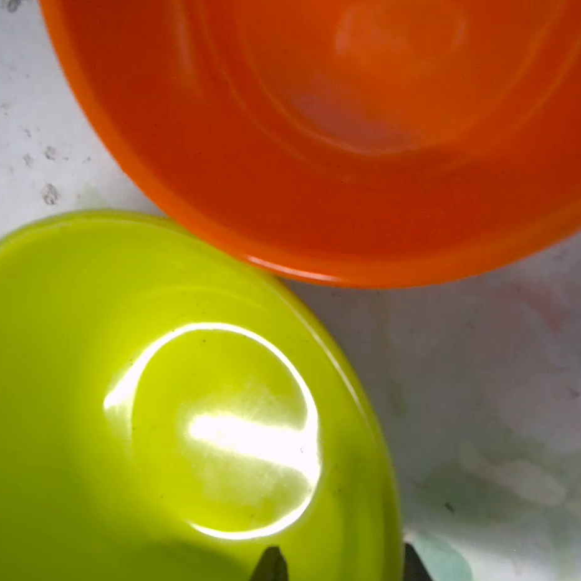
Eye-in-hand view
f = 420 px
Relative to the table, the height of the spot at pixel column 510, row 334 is 0.000 meters.
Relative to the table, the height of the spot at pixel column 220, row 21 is 0.017 meters.
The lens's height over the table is 0.121 meters.
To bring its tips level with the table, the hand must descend 0.035 meters.
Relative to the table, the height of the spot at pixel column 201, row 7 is 0.021 meters.
